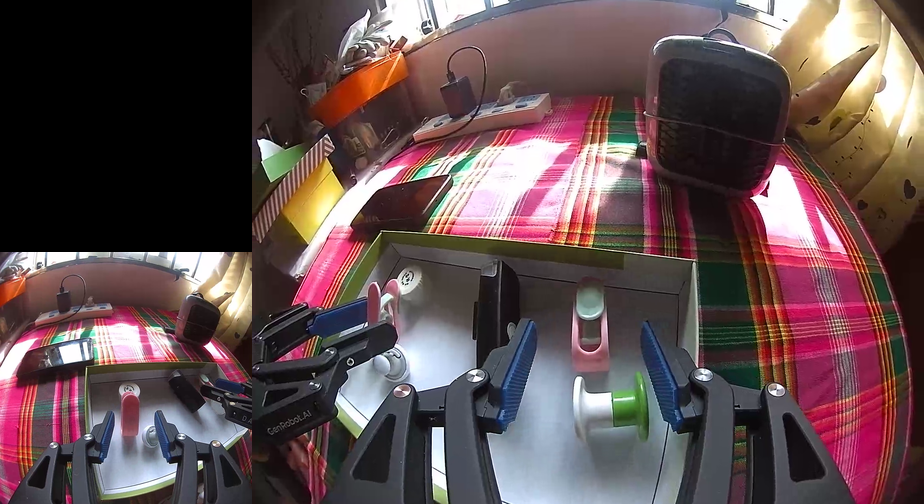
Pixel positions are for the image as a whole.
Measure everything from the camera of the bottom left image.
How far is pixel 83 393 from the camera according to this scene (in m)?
0.16

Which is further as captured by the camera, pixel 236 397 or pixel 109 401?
pixel 109 401

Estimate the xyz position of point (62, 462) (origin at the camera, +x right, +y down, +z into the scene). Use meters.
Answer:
(-0.046, 0.058, 0.059)

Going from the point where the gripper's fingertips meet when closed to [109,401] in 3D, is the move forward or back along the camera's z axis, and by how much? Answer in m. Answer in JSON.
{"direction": "forward", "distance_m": 0.027}

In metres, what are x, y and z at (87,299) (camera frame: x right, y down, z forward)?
(-0.166, -0.327, 0.398)

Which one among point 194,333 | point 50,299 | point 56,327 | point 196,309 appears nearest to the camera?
point 196,309

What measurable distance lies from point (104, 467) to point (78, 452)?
0.214 feet

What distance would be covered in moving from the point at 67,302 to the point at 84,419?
349mm

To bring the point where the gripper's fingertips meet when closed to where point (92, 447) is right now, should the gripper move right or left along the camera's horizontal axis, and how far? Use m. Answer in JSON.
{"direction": "left", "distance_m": 0.033}

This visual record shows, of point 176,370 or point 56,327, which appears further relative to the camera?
point 56,327

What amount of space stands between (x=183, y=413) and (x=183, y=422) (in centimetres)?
1.6

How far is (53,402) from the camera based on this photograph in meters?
0.15

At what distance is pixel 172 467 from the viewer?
105 millimetres

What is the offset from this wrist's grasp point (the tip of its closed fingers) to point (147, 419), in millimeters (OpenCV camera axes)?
(19, 13, 16)

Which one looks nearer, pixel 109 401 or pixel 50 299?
pixel 109 401

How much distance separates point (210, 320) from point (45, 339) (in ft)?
1.37

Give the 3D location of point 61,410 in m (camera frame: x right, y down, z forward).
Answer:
(-0.088, 0.042, 0.142)

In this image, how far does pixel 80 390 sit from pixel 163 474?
0.16 metres

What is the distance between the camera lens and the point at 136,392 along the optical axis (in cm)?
14.7

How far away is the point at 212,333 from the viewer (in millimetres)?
244

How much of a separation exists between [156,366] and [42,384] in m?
0.18

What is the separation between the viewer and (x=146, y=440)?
112mm

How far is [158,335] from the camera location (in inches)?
11.33

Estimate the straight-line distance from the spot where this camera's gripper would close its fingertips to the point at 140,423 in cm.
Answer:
2.2

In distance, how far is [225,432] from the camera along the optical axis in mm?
134

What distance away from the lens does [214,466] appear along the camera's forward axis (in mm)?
39

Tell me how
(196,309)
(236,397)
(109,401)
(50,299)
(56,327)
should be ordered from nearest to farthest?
(236,397) → (109,401) → (196,309) → (56,327) → (50,299)
